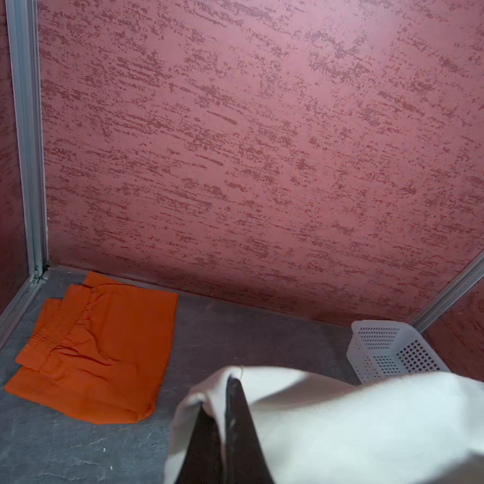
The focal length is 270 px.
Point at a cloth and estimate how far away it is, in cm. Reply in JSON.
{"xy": [92, 358], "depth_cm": 54.9}
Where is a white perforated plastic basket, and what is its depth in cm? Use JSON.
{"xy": [388, 350], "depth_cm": 86.9}
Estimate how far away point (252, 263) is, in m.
0.774
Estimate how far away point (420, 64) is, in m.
0.509
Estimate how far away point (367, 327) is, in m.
0.795
